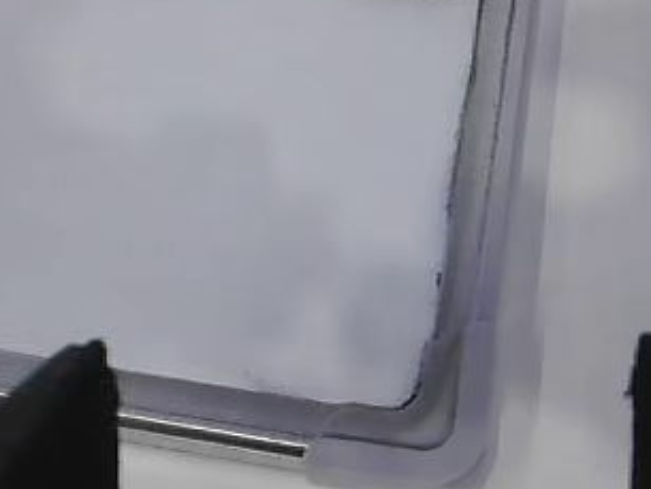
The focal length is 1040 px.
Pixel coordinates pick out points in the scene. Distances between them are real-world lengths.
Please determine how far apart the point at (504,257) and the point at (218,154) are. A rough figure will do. 4 inches.
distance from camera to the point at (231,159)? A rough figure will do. 13 inches.
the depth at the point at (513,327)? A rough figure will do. 12 inches.
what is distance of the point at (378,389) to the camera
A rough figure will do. 12 inches.
